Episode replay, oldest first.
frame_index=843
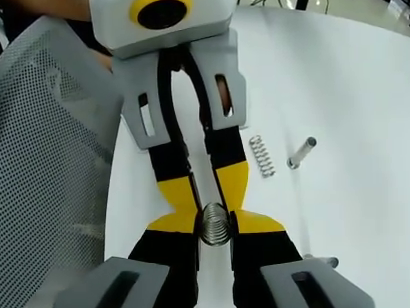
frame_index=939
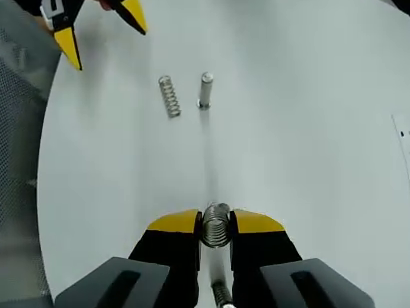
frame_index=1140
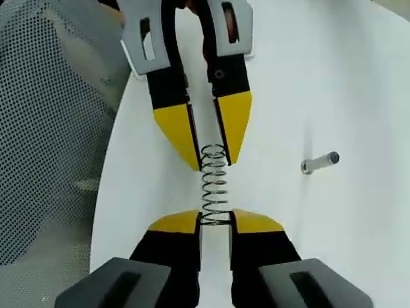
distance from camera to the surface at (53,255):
8 in
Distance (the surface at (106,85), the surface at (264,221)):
10 in
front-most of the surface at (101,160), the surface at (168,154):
the surface at (168,154)
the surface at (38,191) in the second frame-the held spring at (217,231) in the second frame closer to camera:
the held spring at (217,231) in the second frame
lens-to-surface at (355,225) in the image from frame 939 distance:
9 in
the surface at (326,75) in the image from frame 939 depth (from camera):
11 in
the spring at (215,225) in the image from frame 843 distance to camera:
5 in
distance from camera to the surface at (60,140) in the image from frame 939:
9 in
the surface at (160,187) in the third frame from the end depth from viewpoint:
5 in
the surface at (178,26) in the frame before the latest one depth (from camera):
11 in
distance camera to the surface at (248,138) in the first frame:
10 in
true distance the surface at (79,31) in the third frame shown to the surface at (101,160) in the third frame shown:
7 in
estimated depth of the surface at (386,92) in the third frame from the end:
12 in
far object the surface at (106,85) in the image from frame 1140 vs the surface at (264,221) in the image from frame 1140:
the surface at (106,85) in the image from frame 1140
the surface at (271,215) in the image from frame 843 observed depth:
9 in
